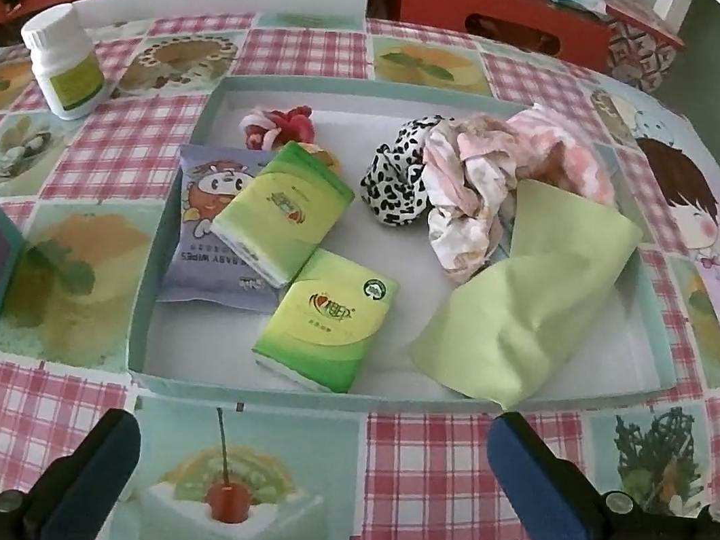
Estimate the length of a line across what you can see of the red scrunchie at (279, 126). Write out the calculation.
Real span ≈ 4.6 cm
Opposite edges: (242, 131), (313, 125)
Span in the image = √((313 - 242)² + (131 - 125)²) = 71 px
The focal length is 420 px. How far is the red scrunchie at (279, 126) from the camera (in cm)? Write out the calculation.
Distance from the camera = focal length × real span / span in the image = 420 × 4.6 / 71 = 27.2 cm
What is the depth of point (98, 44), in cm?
37.7
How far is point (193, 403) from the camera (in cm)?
19.5
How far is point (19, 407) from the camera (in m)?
0.188
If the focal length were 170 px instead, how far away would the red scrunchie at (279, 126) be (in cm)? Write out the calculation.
Distance from the camera = focal length × real span / span in the image = 170 × 4.6 / 71 = 11.0 cm
